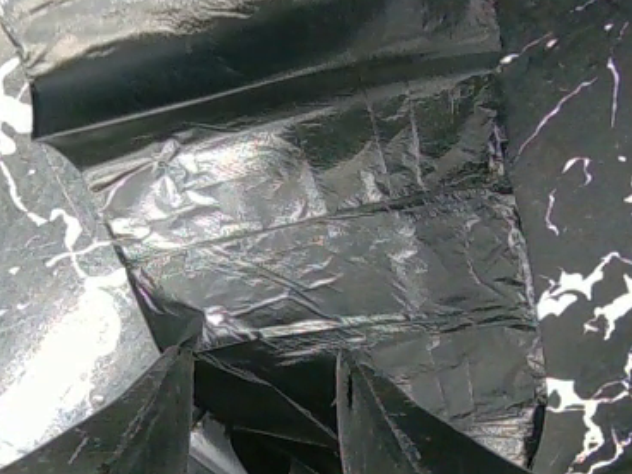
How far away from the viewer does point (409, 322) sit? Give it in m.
0.205 m

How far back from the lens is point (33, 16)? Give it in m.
0.175 m

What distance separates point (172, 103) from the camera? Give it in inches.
7.1 in

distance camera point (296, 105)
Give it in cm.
17.9 cm

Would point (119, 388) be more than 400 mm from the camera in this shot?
no

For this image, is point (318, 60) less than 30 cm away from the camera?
yes

